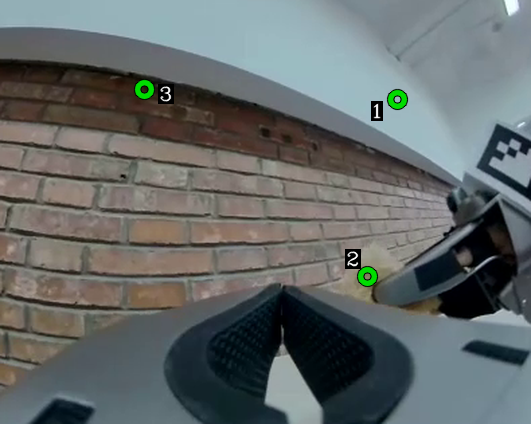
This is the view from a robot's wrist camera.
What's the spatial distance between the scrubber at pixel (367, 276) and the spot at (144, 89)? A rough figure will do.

~603 mm

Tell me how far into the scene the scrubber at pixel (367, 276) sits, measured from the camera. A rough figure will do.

~171 mm

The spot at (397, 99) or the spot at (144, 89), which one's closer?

the spot at (144, 89)

